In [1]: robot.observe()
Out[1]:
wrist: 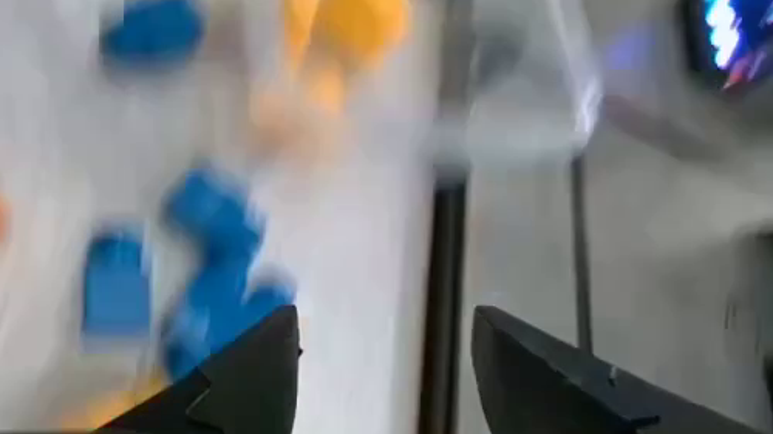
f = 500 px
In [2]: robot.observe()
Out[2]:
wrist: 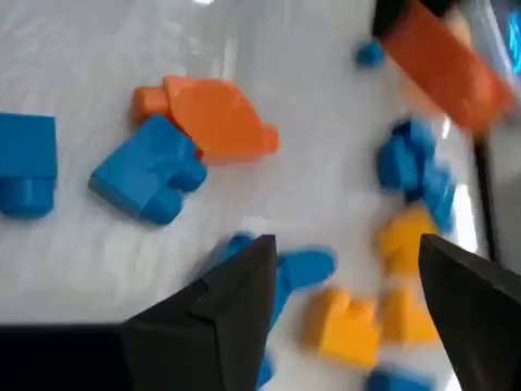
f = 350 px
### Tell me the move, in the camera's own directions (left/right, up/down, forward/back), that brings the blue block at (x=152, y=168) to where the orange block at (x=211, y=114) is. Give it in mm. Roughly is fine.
29 mm right, 46 mm up, 39 mm forward

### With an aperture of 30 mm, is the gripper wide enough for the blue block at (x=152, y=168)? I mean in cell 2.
no

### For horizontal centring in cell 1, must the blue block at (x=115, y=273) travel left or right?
right

